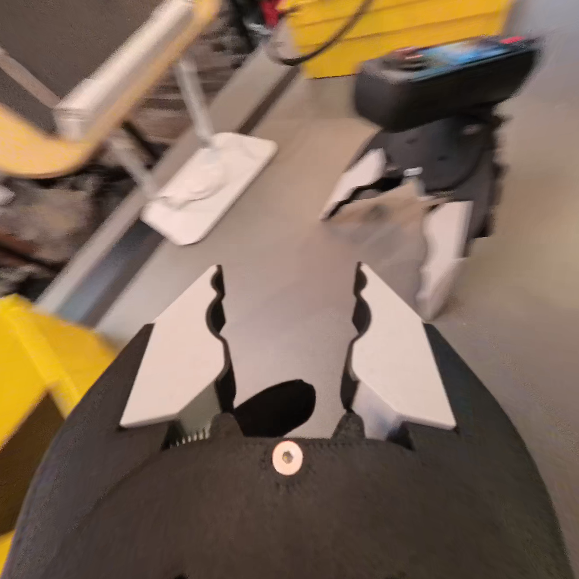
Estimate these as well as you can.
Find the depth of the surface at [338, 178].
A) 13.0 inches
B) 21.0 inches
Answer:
A) 13.0 inches
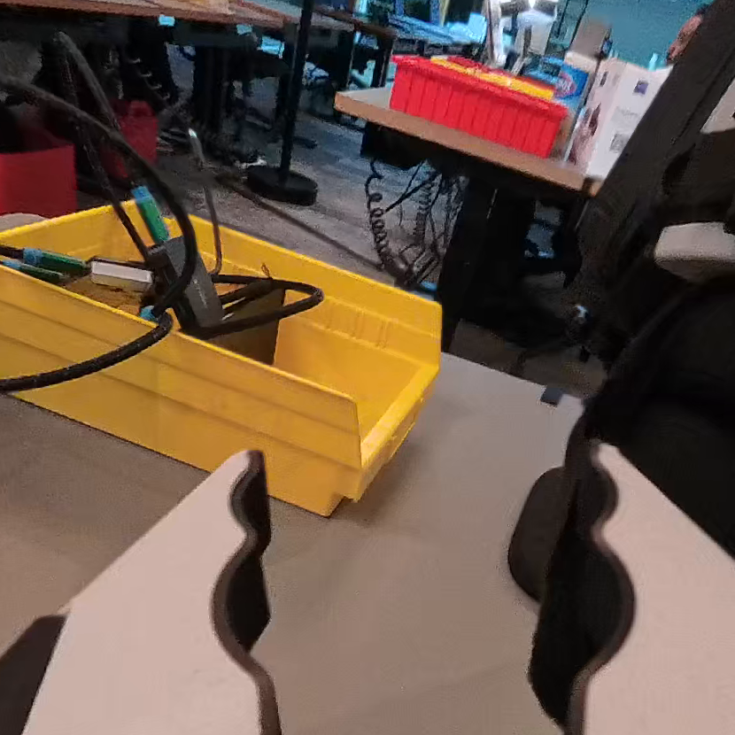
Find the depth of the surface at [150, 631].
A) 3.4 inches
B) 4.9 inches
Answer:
A) 3.4 inches
